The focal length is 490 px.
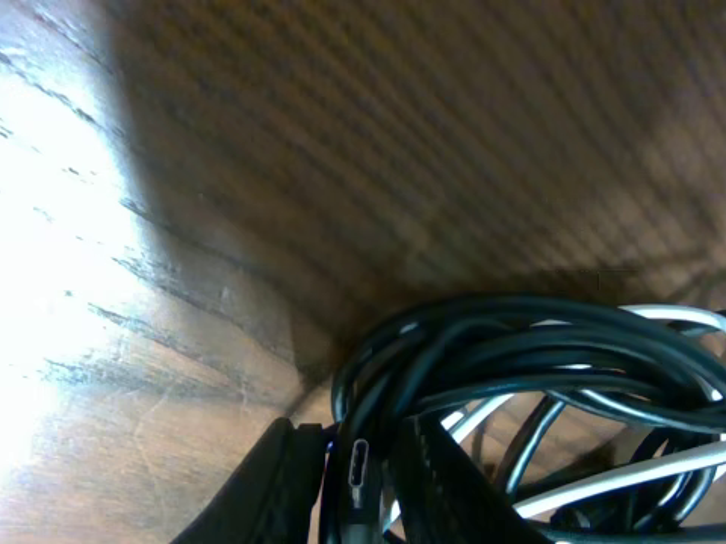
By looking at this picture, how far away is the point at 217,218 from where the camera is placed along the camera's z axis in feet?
0.267

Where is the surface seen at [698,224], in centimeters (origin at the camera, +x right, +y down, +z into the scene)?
(7.5, -1.1, 11.1)

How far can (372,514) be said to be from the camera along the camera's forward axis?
0.312 feet

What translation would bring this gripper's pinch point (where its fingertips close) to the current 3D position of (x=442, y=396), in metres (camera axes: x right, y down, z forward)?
(0.019, -0.008, 0.005)

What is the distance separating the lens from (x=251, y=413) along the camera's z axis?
0.357 ft

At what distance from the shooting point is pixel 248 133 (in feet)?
0.246

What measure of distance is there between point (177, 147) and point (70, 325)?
3.9 centimetres

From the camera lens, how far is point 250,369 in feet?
0.333

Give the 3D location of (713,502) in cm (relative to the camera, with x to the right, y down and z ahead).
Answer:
(14.3, 9.5, 20.2)

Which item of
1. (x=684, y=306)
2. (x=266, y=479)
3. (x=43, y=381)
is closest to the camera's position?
(x=266, y=479)

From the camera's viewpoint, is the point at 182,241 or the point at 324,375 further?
the point at 324,375

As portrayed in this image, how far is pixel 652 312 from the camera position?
4.57 inches

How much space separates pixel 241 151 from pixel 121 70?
1.9cm

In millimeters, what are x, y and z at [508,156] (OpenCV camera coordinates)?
(26, -21, 89)

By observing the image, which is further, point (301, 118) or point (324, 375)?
point (324, 375)

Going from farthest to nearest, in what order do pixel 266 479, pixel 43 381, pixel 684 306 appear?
pixel 684 306 → pixel 43 381 → pixel 266 479

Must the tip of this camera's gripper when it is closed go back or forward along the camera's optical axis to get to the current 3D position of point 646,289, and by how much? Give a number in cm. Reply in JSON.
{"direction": "forward", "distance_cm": 2.4}

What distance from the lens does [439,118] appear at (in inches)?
3.21

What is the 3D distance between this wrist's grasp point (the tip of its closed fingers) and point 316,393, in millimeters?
18

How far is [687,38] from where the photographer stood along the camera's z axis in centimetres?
8.5

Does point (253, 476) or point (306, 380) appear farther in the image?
point (306, 380)

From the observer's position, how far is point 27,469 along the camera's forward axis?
0.102 metres

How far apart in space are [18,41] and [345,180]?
1.92 inches

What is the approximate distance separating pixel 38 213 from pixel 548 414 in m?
0.119

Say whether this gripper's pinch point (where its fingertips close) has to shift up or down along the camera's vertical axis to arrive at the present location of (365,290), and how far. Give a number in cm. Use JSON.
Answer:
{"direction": "up", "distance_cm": 3.0}

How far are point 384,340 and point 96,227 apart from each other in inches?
2.25

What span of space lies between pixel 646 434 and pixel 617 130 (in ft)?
0.352
